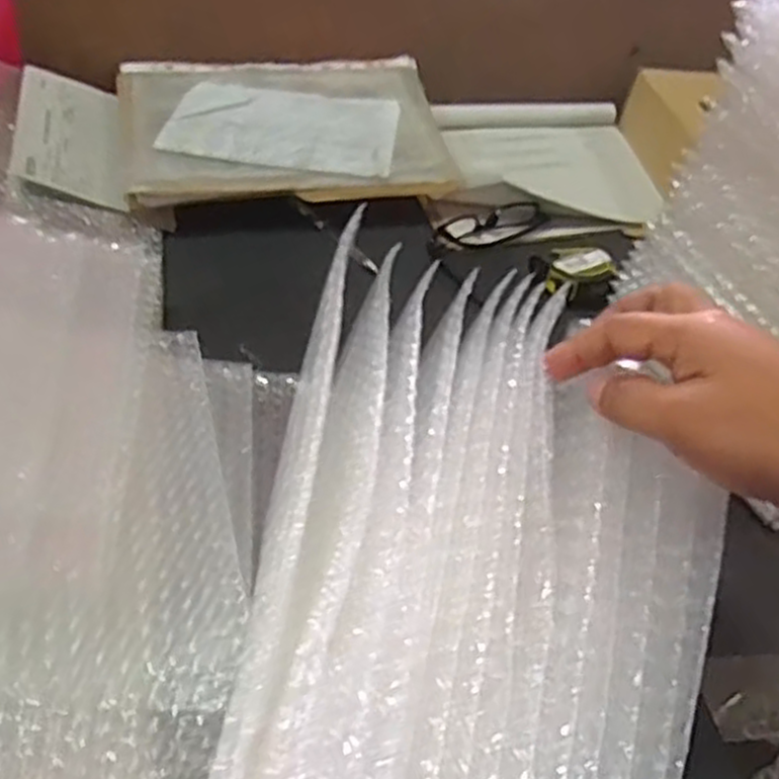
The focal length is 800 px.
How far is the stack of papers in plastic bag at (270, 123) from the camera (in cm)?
78.5
